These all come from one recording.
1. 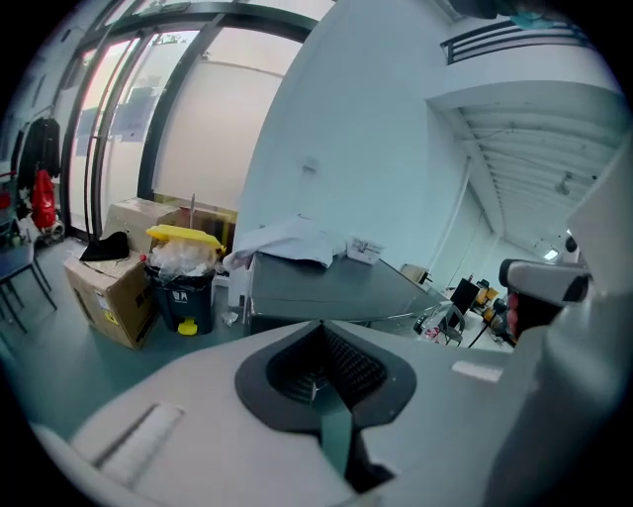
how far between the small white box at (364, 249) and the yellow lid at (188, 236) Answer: The small white box at (364, 249) and the yellow lid at (188, 236) are 0.759m apart.
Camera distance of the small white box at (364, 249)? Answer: As far as I can tell, the small white box at (364, 249) is 0.538m from the camera.
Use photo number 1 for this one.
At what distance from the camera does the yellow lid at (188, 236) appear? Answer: The scene depth at the yellow lid at (188, 236) is 0.550m.
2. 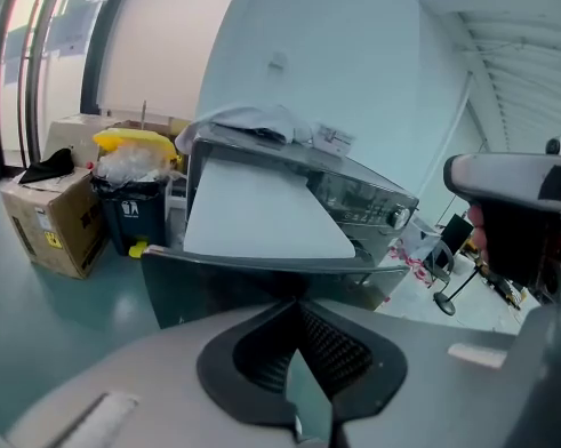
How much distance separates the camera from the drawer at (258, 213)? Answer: The drawer at (258, 213) sits 0.168m from the camera.
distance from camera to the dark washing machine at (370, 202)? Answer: As far as I can tell, the dark washing machine at (370, 202) is 0.335m from the camera.
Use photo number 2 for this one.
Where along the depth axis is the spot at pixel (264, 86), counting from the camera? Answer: Seen from the camera, the spot at pixel (264, 86) lies at a depth of 0.802m.
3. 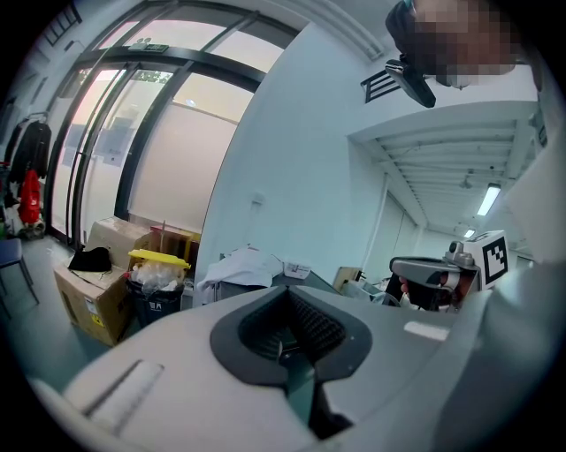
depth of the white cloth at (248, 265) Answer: The distance from the camera to the white cloth at (248, 265) comes out to 0.511m.
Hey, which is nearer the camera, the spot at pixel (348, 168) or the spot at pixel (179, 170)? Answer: Comparing the spot at pixel (348, 168) with the spot at pixel (179, 170), the nearer to the camera is the spot at pixel (179, 170).
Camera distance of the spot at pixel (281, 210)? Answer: Along the camera's viewing axis, the spot at pixel (281, 210) is 1.194m out.
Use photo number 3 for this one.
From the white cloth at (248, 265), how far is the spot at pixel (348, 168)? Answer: The 3D distance between the white cloth at (248, 265) and the spot at pixel (348, 168) comes to 1.580m.
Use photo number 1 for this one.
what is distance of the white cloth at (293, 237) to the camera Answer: Seen from the camera, the white cloth at (293, 237) lies at a depth of 0.366m.
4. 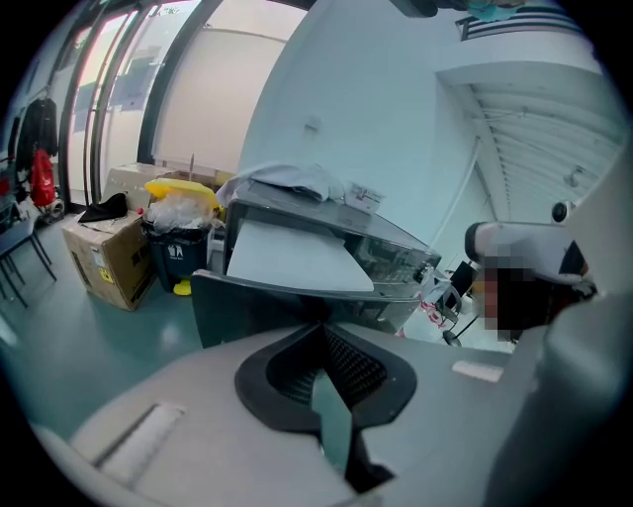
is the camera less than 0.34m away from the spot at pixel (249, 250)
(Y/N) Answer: Y
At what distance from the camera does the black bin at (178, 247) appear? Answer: The distance from the camera to the black bin at (178, 247) comes out to 0.606m.
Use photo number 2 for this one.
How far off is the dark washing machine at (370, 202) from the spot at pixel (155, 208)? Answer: The dark washing machine at (370, 202) lies at a distance from the spot at pixel (155, 208) of about 0.905m.
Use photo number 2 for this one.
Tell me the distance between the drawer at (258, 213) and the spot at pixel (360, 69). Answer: The Euclidean distance from the drawer at (258, 213) to the spot at pixel (360, 69) measures 1.292m.
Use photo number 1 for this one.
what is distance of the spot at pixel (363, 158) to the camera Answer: The distance from the camera to the spot at pixel (363, 158) comes out to 0.945m.
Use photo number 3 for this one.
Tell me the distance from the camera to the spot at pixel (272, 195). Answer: Seen from the camera, the spot at pixel (272, 195) lies at a depth of 1.135m.
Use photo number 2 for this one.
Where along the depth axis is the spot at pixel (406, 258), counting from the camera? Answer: The camera sees the spot at pixel (406, 258) at a depth of 1.147m.
